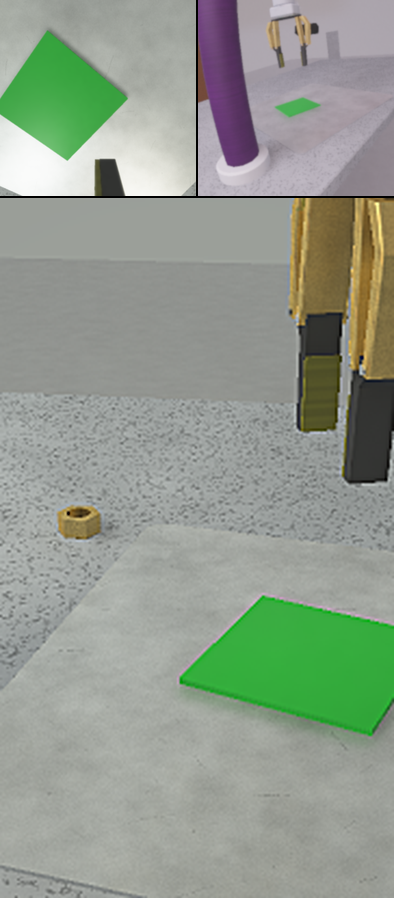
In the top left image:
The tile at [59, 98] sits 11.7 centimeters from the gripper's fingertips.
